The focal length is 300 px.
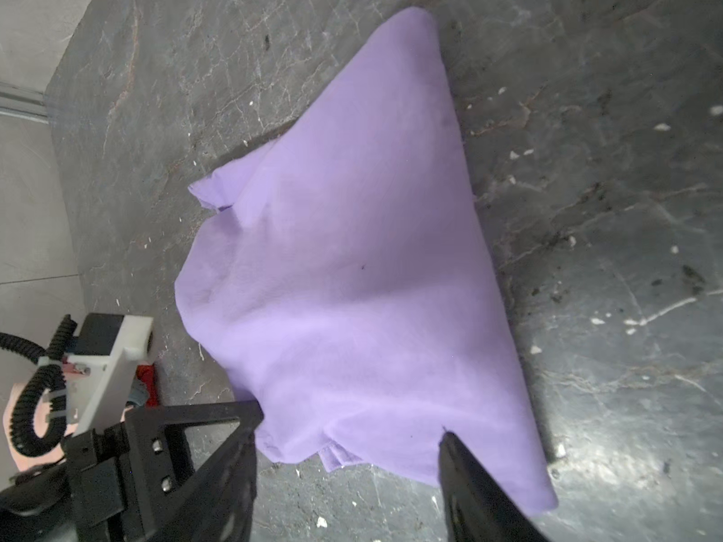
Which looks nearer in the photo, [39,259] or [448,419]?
[448,419]

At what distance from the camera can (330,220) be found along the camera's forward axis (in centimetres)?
17.4

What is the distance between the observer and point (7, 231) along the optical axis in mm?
478

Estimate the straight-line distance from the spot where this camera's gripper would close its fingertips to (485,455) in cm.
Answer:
9.0

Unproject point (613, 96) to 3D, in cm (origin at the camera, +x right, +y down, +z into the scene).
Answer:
(9.6, -6.3, 12.1)

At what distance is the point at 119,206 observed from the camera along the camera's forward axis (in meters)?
0.364

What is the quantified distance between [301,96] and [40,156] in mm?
634

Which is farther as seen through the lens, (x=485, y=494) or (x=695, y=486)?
(x=695, y=486)

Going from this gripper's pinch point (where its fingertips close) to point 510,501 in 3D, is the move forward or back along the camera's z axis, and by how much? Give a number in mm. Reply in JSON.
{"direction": "back", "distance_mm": 28}

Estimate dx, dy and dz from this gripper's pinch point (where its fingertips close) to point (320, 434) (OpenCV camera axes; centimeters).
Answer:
(-2.2, 5.1, 10.6)

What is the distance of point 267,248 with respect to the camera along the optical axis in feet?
0.654

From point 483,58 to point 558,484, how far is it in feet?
0.619

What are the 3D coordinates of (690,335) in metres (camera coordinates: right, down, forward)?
(0.122, 0.022, 0.118)

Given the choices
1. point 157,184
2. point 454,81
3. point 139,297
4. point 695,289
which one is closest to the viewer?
point 695,289

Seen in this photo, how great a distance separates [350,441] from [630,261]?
166mm

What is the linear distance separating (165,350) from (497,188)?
37.6 centimetres

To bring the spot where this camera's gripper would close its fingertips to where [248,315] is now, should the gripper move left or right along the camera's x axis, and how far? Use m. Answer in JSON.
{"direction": "left", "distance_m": 0.068}

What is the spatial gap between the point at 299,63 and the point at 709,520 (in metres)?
0.285

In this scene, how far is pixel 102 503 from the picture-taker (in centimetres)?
15.4

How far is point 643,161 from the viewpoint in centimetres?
11.9

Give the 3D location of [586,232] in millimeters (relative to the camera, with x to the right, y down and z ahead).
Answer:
(93, -15, 130)

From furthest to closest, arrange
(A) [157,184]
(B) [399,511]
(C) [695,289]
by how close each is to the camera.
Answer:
(A) [157,184] > (B) [399,511] > (C) [695,289]

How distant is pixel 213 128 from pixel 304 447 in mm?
245

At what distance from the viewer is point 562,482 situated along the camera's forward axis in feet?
0.479

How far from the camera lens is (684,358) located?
0.120m

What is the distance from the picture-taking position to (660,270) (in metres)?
0.120
